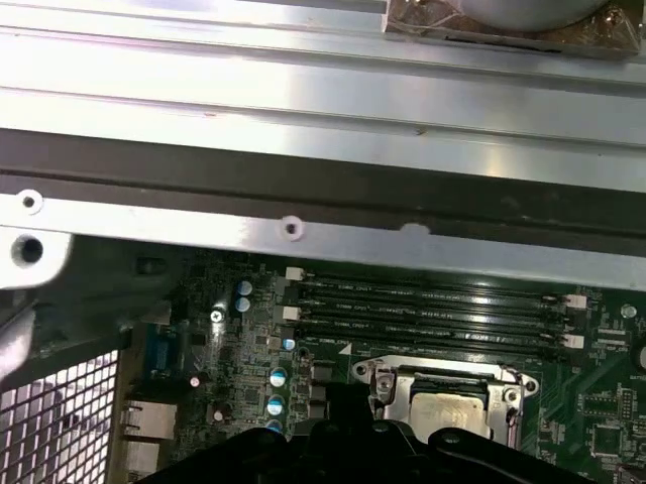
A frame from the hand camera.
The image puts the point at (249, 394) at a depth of 21.9 cm.
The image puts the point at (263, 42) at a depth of 25.3 cm.
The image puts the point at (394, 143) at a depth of 25.2 cm.
